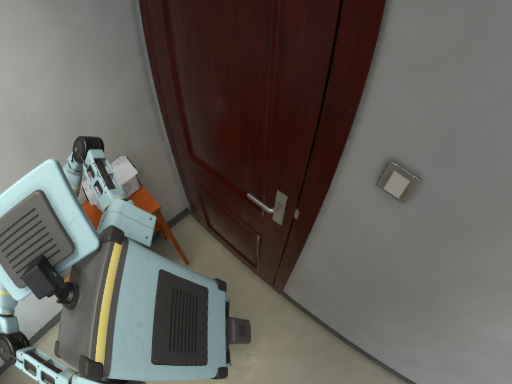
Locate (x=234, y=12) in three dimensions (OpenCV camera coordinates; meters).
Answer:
(-0.055, -0.457, 0.462)

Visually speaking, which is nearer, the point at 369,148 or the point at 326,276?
the point at 369,148

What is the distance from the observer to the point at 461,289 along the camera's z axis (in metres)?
0.440

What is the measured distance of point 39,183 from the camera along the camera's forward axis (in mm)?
325

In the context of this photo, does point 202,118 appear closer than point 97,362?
No

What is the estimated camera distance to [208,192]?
4.269ft

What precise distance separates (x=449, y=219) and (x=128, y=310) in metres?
0.743

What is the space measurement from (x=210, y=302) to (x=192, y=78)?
0.773m

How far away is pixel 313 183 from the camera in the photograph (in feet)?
2.157

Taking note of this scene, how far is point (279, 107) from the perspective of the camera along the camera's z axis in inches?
22.62

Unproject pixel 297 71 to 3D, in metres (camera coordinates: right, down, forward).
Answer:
(0.094, -0.273, 0.468)

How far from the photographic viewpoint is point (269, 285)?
1.585 metres

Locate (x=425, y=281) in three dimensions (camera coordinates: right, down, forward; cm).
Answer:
(52.3, 27.6, 53.9)

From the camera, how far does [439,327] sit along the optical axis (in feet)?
1.883

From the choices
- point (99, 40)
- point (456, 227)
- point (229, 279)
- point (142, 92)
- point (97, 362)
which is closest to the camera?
point (97, 362)

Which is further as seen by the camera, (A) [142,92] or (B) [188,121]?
(A) [142,92]

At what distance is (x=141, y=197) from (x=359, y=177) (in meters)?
1.040

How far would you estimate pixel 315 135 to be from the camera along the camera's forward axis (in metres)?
0.559

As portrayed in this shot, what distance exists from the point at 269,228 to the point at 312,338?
38.14 inches

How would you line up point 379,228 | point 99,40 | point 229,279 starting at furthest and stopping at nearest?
point 229,279 → point 99,40 → point 379,228

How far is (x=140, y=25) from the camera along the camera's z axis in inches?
30.93

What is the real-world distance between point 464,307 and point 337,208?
1.855 feet

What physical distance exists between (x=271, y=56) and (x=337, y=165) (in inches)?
12.38
